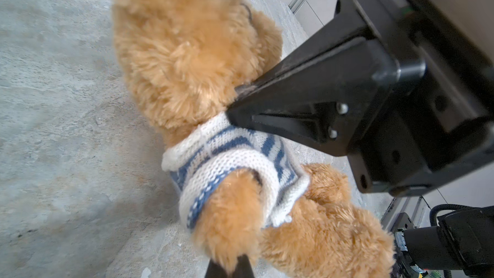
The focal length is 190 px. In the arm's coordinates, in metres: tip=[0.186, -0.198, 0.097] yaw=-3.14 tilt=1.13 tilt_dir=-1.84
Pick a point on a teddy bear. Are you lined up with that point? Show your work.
Teddy bear: pixel (196, 44)
Where the gripper would land if it went straight down: (226, 250)
Offset right in the image ≈ -0.042 m
Offset up in the image ≈ 0.070 m
Image right, in the arm's axes = (cos(yaw), sin(yaw)) = (cos(-3.14), sin(-3.14)) = (-1.000, -0.002)
Image up, in the arm's axes = (-sin(yaw), cos(yaw)) = (0.002, -1.000)
Move = offset right × image right + offset up × image up = -0.042 × (-1.000, -0.002) + 0.070 × (0.002, -1.000) = (0.042, -0.070) m
New position = tip + move = (0.186, -0.198) + (0.042, -0.070) = (0.228, -0.268) m
Length of the move = √(0.042² + (-0.070)²) = 0.082 m
Lined up (within 0.02 m)? 0.082 ≥ 0.02, so no
